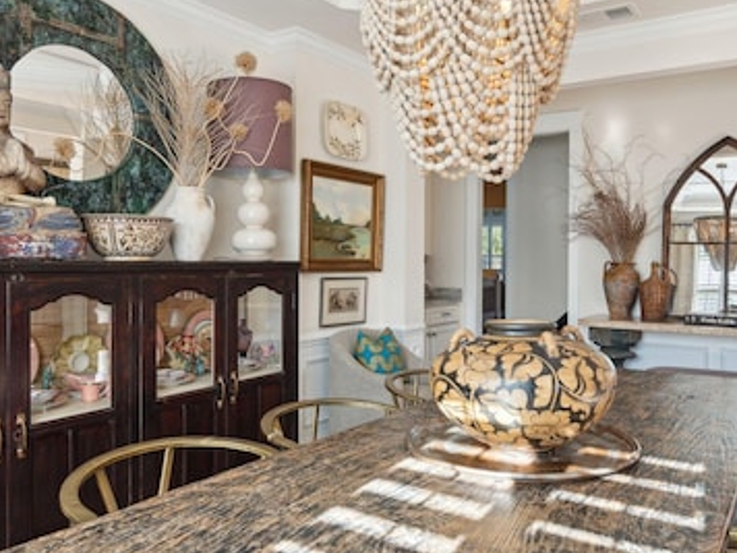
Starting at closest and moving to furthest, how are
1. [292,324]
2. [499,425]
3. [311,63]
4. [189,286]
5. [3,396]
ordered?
[499,425], [3,396], [189,286], [292,324], [311,63]

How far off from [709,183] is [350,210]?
234 cm

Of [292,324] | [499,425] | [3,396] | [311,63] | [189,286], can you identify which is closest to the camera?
[499,425]

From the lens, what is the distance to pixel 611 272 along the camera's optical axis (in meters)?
4.32

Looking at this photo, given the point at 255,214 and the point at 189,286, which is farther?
the point at 255,214

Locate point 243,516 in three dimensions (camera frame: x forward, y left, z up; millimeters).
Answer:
(1180, 214, -417)

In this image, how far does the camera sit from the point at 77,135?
2.71 meters

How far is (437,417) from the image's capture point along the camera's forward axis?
1906 mm

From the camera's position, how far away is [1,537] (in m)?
2.08

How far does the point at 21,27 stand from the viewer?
2.53 meters

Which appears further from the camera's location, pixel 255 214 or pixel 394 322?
pixel 394 322

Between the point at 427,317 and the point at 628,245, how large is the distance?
1.78 metres

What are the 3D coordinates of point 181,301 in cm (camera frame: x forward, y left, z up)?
(261, 71, -9)

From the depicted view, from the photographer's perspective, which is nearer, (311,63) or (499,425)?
(499,425)

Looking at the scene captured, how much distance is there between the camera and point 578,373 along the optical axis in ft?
4.34

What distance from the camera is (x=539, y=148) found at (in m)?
6.55

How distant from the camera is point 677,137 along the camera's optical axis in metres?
4.33

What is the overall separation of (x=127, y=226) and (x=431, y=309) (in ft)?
11.2

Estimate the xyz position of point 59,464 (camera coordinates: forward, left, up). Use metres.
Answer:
(2.22, 0.99, -0.60)

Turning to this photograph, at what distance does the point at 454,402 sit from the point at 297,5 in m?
2.43

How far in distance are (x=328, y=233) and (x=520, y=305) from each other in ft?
11.8

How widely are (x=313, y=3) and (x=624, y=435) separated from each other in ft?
8.04

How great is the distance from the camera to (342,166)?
3.81 m
